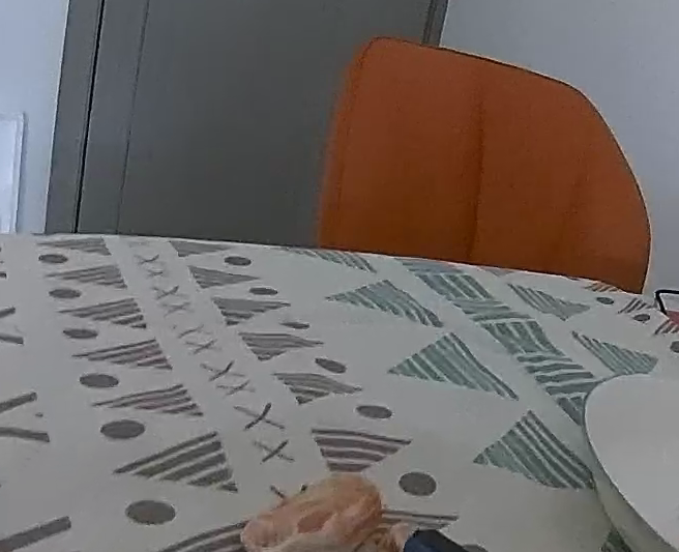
The depth at point column 87, row 509 is 261 mm.
Point column 30, row 471 appears at a camera distance of 271 mm.
Relative to point column 111, row 371, point column 357, row 304 is further back by 139 mm.
